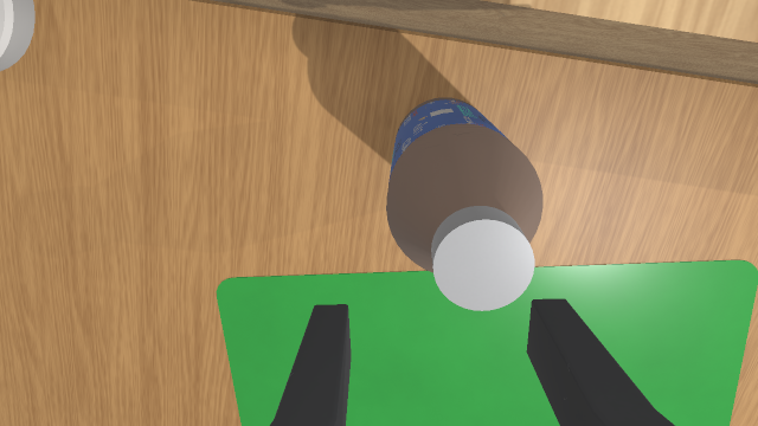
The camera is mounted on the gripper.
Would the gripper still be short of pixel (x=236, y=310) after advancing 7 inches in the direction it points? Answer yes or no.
Yes.
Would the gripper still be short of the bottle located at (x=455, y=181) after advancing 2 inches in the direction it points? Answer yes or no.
Yes.
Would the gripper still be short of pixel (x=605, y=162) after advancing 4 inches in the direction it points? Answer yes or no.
Yes.
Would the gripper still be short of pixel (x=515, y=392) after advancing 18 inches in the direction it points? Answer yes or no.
No.
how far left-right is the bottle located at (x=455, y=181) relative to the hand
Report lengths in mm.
Right: 15 millimetres.
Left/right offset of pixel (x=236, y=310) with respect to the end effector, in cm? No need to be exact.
Left: 12 centimetres.
